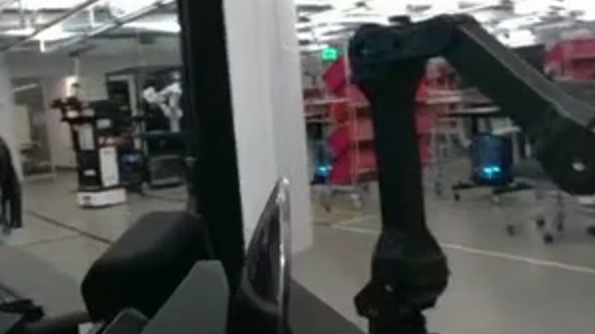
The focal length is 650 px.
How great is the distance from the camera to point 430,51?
0.758 meters

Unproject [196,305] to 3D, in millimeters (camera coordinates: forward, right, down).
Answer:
(86, -14, 18)

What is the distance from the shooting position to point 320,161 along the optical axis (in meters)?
5.455

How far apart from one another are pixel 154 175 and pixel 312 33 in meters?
1.739

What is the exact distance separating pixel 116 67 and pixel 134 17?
0.435 meters

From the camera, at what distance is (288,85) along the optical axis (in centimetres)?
453.9

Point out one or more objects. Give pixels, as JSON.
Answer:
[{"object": "shiny bowl", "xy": [262, 245]}]

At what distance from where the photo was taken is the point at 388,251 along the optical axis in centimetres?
77.9

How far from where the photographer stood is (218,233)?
0.599 metres

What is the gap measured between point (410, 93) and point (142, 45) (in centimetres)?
474.6

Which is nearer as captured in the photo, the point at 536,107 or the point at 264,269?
the point at 264,269

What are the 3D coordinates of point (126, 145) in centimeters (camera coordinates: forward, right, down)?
(526.8, -143.4, -18.5)

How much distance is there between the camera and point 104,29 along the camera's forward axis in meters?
5.169

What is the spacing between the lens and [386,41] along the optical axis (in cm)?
78.9

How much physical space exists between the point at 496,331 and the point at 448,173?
2.822 m

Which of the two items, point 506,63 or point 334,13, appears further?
point 334,13

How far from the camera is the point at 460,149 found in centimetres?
610.5

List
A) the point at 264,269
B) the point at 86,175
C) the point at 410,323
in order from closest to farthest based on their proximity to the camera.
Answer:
1. the point at 264,269
2. the point at 410,323
3. the point at 86,175
